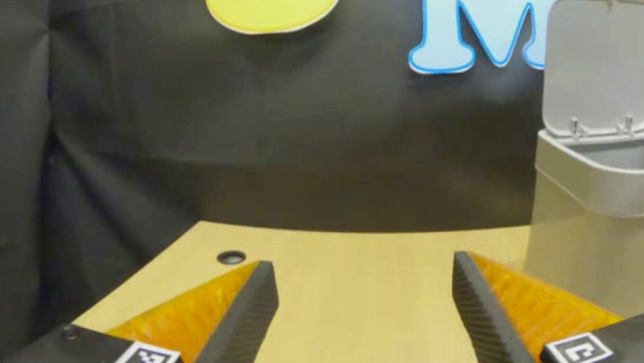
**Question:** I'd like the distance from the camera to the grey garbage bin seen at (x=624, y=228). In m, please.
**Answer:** 0.273 m

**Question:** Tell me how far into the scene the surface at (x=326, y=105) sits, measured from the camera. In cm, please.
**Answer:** 70.4 cm

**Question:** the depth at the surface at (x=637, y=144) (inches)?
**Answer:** 15.8 in

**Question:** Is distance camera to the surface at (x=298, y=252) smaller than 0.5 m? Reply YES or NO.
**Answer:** NO

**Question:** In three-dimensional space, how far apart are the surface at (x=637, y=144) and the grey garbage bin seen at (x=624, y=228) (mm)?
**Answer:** 238 mm

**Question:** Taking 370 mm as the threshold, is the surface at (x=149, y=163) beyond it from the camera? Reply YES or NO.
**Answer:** YES

